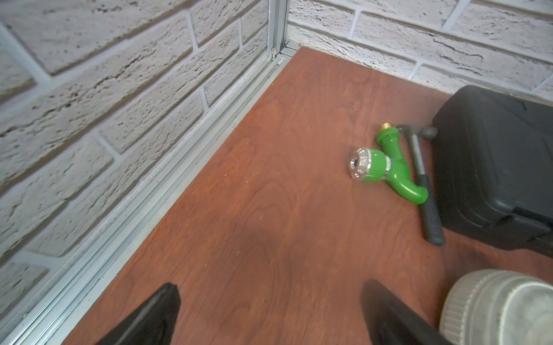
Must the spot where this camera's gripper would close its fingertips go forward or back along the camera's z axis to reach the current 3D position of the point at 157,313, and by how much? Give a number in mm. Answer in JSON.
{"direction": "back", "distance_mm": 19}

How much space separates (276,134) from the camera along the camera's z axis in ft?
1.01

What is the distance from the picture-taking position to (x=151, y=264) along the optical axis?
21.0 centimetres

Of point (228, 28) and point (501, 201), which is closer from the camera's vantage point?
point (501, 201)

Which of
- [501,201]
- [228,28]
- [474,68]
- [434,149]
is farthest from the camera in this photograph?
[474,68]

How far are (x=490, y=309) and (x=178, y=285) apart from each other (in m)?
0.28

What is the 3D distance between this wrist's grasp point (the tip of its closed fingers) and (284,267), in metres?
0.12

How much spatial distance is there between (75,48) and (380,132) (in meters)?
0.34

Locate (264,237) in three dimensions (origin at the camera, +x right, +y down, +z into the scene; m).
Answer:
(-0.009, 0.066, 0.228)

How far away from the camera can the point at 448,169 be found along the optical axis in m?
0.24

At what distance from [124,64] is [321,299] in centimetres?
29.2

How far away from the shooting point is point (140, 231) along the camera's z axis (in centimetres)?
25.4

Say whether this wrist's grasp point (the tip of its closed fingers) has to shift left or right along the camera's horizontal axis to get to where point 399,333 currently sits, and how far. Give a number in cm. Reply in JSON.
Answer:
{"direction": "right", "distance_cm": 4.5}

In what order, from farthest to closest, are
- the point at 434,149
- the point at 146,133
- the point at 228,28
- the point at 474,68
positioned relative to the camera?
1. the point at 474,68
2. the point at 228,28
3. the point at 434,149
4. the point at 146,133

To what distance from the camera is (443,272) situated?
0.682 ft

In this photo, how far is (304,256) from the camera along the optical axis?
217 millimetres

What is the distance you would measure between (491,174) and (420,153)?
0.09 meters

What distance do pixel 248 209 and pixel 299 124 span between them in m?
0.16

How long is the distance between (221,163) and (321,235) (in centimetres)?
16.2

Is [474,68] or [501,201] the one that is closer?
[501,201]

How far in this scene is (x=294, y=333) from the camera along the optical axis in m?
0.18

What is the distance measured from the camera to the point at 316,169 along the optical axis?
0.28 m

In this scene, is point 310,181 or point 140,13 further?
point 310,181

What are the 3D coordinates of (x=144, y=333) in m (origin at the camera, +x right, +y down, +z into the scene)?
(-0.045, 0.052, 0.068)

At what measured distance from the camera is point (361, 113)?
1.123ft

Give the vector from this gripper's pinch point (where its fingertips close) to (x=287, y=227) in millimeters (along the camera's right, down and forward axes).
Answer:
(18, 5, 139)

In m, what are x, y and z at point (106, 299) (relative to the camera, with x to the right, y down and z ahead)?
(-0.166, 0.114, 0.193)
